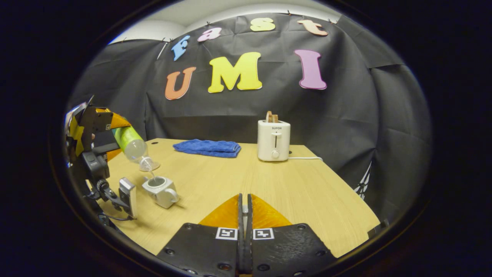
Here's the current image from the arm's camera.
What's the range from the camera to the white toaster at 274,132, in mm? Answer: 441 millimetres
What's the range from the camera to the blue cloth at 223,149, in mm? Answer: 550 millimetres
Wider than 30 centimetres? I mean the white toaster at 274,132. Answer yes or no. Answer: no
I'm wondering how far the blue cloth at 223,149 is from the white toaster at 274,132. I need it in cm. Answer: 24.9 centimetres
